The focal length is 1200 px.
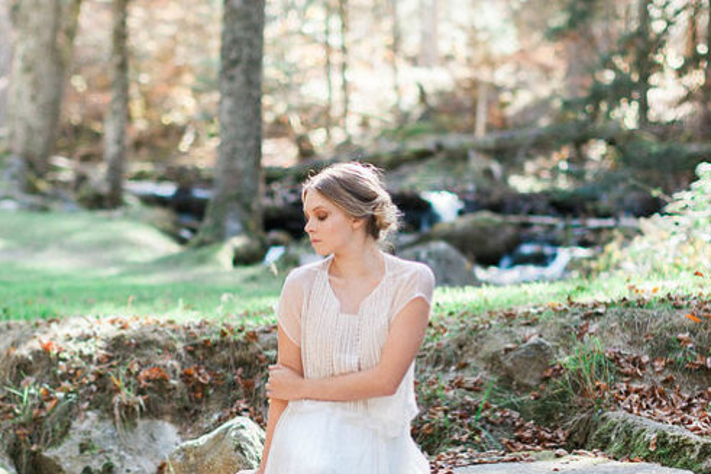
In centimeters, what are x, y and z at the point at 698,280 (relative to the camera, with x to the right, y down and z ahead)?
(243, 31, 867)

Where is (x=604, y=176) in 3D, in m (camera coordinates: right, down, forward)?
(4.55, -1.09, 22.46)

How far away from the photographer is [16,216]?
64.9 feet

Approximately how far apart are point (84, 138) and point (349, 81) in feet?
29.7

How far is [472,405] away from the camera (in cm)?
728

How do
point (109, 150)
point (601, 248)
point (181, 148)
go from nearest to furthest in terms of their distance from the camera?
point (601, 248)
point (109, 150)
point (181, 148)

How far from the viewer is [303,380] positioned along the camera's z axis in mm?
5177

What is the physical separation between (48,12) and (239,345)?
17.1 meters

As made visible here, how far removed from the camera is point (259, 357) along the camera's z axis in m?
7.94

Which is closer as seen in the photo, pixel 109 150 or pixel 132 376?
pixel 132 376

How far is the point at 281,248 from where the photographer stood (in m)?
19.6

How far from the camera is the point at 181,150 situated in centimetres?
3807

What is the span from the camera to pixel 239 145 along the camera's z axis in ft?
54.4

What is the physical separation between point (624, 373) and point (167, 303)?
4217mm

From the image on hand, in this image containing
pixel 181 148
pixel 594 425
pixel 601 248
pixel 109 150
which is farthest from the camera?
pixel 181 148

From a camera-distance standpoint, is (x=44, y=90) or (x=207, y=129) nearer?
(x=44, y=90)

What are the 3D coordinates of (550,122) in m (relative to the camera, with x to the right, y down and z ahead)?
(5.12, -2.98, 32.32)

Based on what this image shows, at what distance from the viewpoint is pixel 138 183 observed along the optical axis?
28248 millimetres

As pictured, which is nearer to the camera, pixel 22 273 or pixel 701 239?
pixel 701 239

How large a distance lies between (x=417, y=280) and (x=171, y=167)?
25310 millimetres

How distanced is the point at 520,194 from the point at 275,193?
500cm

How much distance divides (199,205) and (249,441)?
1899 cm

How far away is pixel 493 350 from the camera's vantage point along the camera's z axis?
771cm
